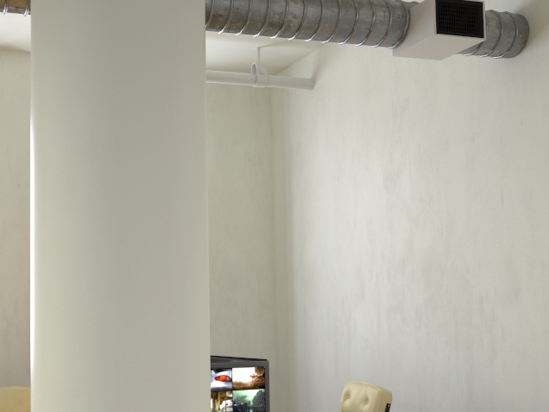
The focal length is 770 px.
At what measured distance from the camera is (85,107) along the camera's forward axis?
199cm

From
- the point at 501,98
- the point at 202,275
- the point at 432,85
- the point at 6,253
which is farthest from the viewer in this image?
the point at 6,253

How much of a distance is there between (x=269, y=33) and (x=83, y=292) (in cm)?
363

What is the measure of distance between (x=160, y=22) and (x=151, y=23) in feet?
0.09

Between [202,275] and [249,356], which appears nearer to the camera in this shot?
[202,275]

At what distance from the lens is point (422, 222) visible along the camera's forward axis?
702cm

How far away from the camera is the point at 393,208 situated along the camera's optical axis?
7.41 meters

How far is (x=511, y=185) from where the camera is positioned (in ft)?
20.1

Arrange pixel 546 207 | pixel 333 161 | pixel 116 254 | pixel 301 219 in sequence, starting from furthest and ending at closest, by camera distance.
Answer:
pixel 301 219 > pixel 333 161 > pixel 546 207 > pixel 116 254

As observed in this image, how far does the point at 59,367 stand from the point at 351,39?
405cm

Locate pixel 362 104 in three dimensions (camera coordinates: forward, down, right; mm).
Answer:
(7943, -989, 832)

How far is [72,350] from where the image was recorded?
6.32 ft

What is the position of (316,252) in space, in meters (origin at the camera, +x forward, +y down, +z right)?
(8.63, 0.52, 0.44)

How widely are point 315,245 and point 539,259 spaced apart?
315 cm

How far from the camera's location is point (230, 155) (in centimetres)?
943

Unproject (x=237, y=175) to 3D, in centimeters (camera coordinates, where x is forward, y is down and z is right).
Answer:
(945, -37, -46)

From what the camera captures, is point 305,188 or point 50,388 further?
point 305,188

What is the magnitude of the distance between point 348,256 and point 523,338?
7.87ft

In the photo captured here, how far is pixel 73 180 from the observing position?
6.49 ft

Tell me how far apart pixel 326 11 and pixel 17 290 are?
455 cm

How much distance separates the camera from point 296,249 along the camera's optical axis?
29.7 feet

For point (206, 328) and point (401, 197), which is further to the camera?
point (401, 197)

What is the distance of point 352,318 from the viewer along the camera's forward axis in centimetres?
794
